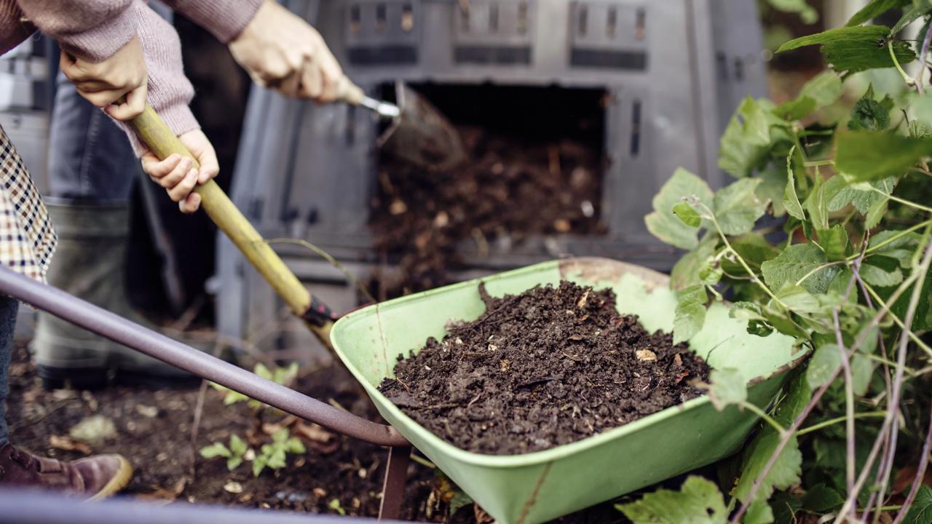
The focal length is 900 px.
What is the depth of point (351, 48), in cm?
160.6
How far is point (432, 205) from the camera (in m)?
1.568
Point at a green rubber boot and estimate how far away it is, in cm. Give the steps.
Location: (100, 287)
Opposite edges: (81, 205), (102, 386)
Apparent span = √((102 - 81)² + (386 - 205)²) = 182 px
Real span ≈ 31.4 cm
Distance from the camera = focal length × real span / apparent span = 900 × 31.4 / 182 = 155.3 cm
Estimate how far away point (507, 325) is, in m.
1.056
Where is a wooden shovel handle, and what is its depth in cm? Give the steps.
Location: (239, 229)
Opposite edges: (140, 116), (328, 347)
Apparent span = √((328 - 140)² + (347 - 116)²) = 298 px
Real span ≈ 37.8 cm
Distance from the camera = focal length × real span / apparent span = 900 × 37.8 / 298 = 114.2 cm
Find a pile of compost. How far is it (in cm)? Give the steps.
Location: (542, 371)
Opposite edges: (382, 391), (698, 357)
Apparent span = √((698 - 382)² + (391 - 357)²) = 318 px
Real span ≈ 35.3 cm
Distance from the camera = focal length × real span / apparent span = 900 × 35.3 / 318 = 99.9 cm
